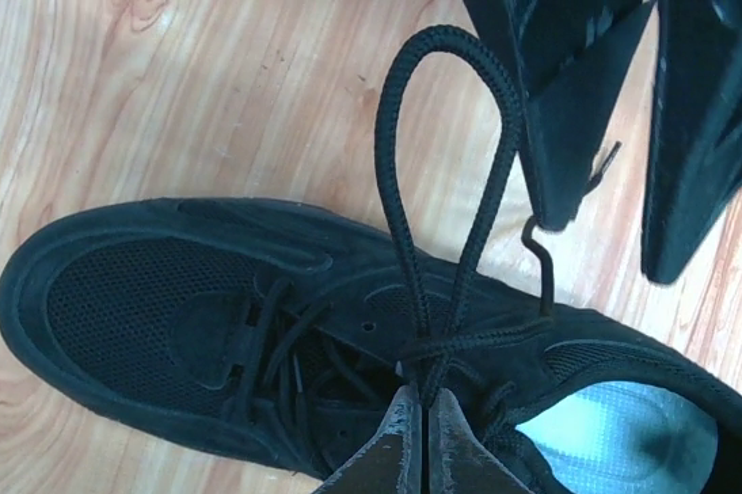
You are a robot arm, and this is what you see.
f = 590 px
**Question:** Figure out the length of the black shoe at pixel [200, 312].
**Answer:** Maybe 12.4 centimetres.

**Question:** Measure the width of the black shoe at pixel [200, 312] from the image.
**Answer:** About 8.7 centimetres across.

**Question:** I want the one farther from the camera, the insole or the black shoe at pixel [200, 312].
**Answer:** The insole sits farther back.

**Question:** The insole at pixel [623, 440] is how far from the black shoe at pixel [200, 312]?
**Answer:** Best guess: 16.7 centimetres.

